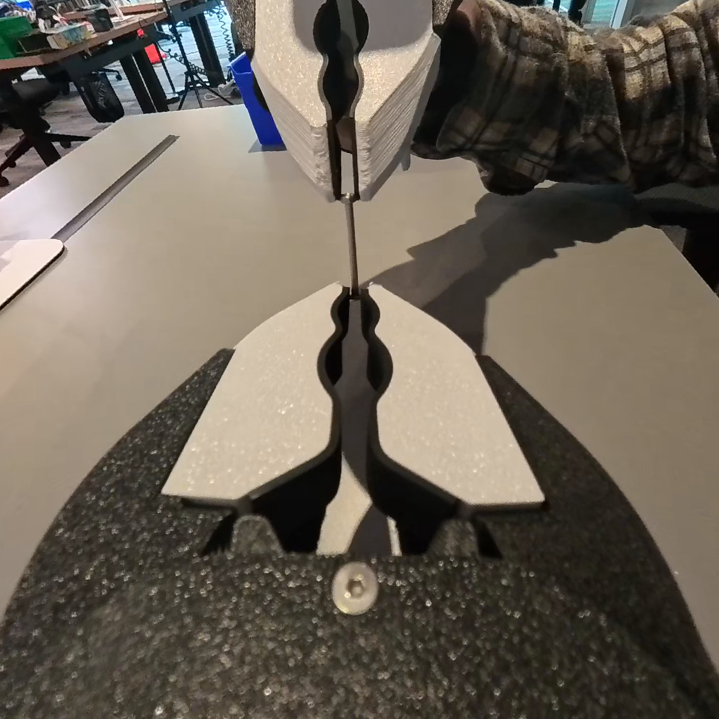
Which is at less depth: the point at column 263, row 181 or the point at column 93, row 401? the point at column 93, row 401
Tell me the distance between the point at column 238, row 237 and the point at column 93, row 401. 19.5 centimeters
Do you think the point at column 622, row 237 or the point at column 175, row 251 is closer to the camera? the point at column 622, row 237
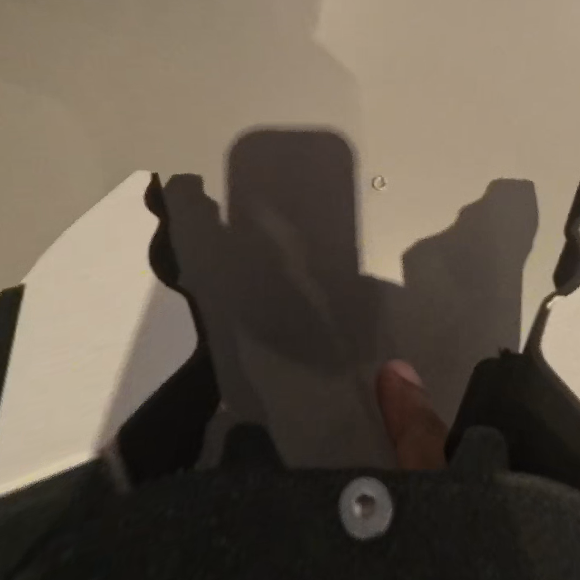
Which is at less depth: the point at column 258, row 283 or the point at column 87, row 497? the point at column 87, row 497
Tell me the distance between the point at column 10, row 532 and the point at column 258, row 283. 11.4 centimeters
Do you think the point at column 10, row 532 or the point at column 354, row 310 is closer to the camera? the point at column 10, row 532
